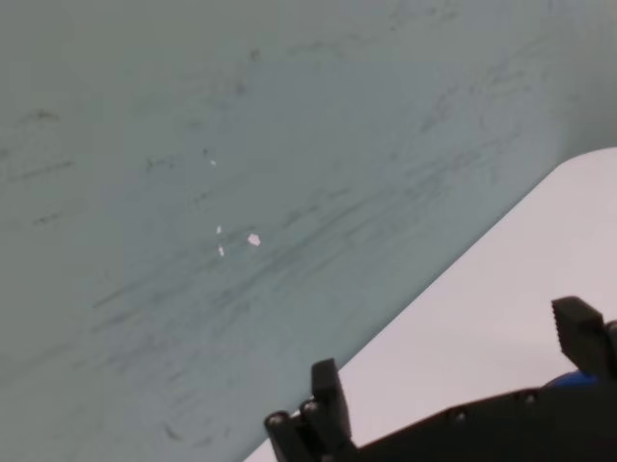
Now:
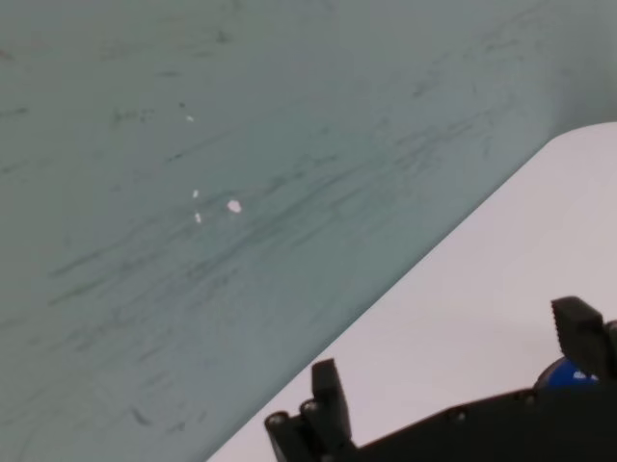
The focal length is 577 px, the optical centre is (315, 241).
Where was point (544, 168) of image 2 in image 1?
[551, 194]
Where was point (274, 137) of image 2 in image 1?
[289, 175]
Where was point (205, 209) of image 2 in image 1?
[228, 243]
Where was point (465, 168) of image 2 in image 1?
[473, 196]
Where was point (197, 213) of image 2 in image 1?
[220, 247]
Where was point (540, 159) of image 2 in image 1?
[548, 184]
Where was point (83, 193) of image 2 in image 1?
[120, 233]
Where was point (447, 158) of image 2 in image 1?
[455, 187]
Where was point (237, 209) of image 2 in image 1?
[257, 242]
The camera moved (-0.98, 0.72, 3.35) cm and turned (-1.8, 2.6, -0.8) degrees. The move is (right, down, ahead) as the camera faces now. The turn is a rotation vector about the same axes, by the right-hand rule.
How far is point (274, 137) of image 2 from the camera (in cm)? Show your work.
Same point in image 1: (289, 175)
Lens distortion: small
Corrected for the turn = (289, 175) rotated by (1.8, -2.6, 0.8) degrees = (264, 156)
Parallax in y = 156 − 137 = 19 px
Pixels from centre = 156 − 241 = -85 px
Depth = (focal length × move down − pixels from centre × move ahead) / parallax = (577 × 0.72 − (-85) × 3.35) / 19 = (415.44 − (-284.75)) / 19 = 700.19 / 19 = 36.9 cm
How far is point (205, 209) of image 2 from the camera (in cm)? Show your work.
Same point in image 1: (228, 243)
Lens distortion: small
Corrected for the turn = (228, 243) rotated by (1.8, -2.6, 0.8) degrees = (201, 223)
Parallax in y = 223 − 209 = 14 px
Pixels from centre = 223 − 241 = -18 px
Depth = (focal length × move down − pixels from centre × move ahead) / parallax = (577 × 0.72 − (-18) × 3.35) / 14 = (415.44 − (-60.3)) / 14 = 475.74 / 14 = 34.0 cm
